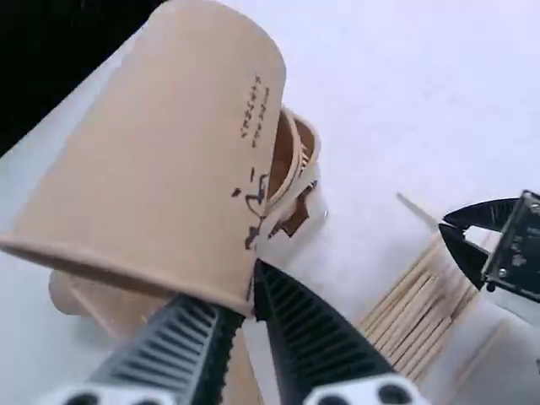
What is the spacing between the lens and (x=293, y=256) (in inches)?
12.50

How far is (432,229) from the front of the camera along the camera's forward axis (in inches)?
11.77

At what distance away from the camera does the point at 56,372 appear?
386 mm

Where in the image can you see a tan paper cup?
(170,169)

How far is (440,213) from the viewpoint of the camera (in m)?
0.292
